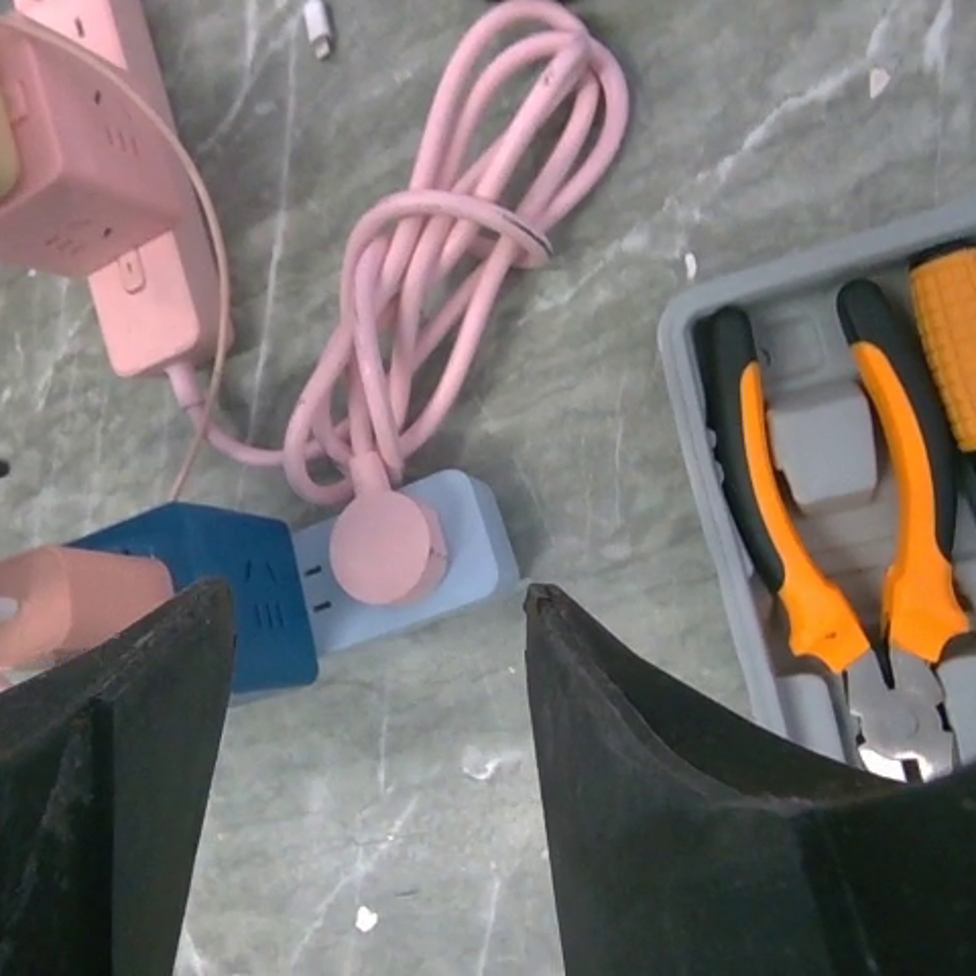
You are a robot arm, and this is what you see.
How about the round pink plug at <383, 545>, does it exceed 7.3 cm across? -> Nope.
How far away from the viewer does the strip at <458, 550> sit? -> 28.3 cm.
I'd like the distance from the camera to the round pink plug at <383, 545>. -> 27.9 cm.
